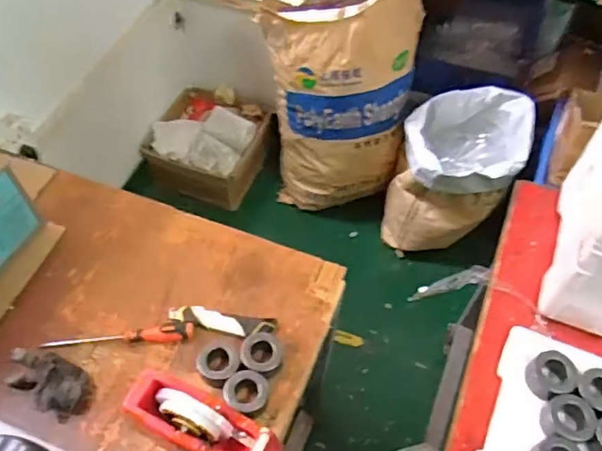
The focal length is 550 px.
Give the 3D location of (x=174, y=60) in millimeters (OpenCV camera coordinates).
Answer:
(-378, -491, 1674)

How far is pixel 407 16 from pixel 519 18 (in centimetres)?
100.4

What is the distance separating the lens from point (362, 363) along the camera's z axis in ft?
4.867

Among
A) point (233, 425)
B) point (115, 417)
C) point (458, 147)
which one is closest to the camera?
point (233, 425)

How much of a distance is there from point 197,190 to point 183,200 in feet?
0.192

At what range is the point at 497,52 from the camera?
198.8 cm

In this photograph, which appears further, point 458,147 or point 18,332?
point 458,147

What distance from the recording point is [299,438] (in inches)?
50.83

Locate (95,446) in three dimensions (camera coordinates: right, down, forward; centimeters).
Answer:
(-28.1, 30.3, 73.0)

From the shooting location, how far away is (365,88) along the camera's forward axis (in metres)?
1.418

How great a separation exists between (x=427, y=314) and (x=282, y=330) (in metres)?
0.793

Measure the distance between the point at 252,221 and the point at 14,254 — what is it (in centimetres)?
96.9

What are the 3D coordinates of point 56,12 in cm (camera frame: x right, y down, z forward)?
(-53.5, -46.4, 123.6)

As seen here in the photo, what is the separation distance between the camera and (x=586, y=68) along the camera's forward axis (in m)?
1.581

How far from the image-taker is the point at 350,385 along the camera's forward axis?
1.448 metres

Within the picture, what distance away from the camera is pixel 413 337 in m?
1.490

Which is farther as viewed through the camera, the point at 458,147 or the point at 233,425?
the point at 458,147

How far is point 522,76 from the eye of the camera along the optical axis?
5.689 feet

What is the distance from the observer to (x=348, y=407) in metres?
1.412

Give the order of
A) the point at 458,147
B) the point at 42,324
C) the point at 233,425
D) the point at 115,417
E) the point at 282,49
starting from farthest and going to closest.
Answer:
the point at 458,147 > the point at 282,49 > the point at 42,324 > the point at 115,417 > the point at 233,425

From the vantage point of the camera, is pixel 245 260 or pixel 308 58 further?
pixel 308 58

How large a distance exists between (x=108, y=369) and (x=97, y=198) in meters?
0.316

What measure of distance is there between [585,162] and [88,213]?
816 mm
